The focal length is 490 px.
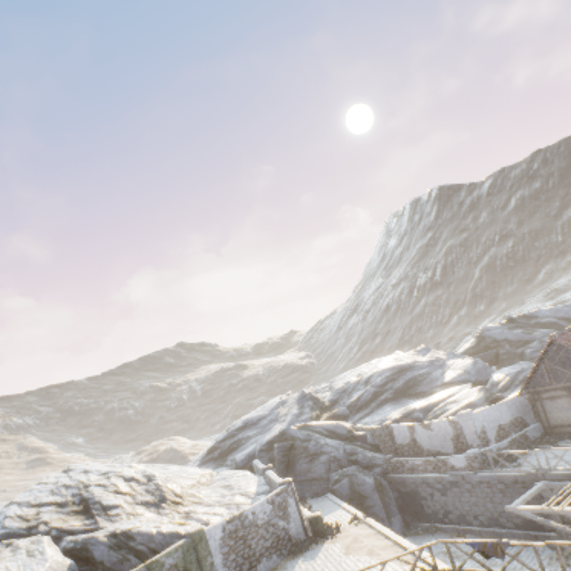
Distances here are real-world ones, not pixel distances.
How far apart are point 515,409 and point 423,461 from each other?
6.34 metres

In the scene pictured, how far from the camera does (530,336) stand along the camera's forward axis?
4641 centimetres

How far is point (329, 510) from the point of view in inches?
1072

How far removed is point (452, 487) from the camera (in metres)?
27.5

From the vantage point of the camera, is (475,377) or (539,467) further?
(475,377)

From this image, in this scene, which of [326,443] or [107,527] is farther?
[326,443]

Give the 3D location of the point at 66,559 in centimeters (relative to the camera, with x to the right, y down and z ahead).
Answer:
(-924, 1164, 1882)

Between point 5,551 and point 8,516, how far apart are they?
5.58 m

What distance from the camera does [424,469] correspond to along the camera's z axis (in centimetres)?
2920

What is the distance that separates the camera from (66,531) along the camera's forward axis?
72.2ft

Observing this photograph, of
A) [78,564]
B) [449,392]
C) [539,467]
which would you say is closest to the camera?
[78,564]

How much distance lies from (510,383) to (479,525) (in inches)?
646

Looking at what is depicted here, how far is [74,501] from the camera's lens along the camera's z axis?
25483mm

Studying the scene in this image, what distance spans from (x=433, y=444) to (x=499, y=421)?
13.2 ft

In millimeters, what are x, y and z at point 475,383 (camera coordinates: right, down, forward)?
(15665, 8539, 40650)

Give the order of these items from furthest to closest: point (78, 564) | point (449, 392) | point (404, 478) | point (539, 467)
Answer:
point (449, 392), point (404, 478), point (539, 467), point (78, 564)

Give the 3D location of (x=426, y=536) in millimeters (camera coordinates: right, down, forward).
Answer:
(8334, 15105, 27688)

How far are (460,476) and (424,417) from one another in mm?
9542

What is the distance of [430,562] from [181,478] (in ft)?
70.3

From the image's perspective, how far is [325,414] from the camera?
42547 mm

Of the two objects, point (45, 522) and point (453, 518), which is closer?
point (45, 522)

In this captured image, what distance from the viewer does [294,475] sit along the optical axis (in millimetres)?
32815

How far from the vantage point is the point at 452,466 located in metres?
27.7
